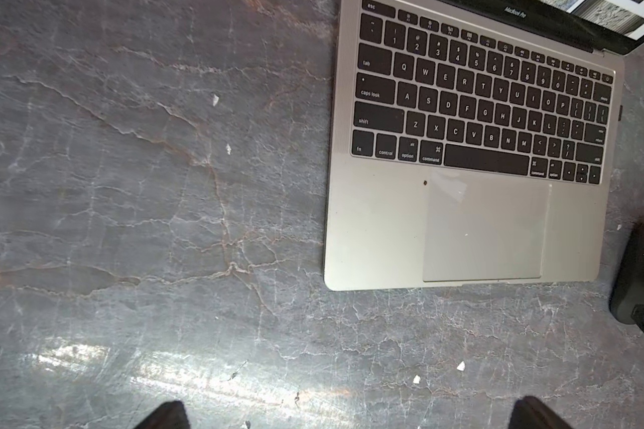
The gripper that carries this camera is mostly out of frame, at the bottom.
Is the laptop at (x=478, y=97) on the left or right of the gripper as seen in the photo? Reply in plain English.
That's right.
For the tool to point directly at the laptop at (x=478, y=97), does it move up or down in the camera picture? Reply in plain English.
The gripper should go up.
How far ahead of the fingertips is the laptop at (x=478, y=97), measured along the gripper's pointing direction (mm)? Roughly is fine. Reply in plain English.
About 234 millimeters.
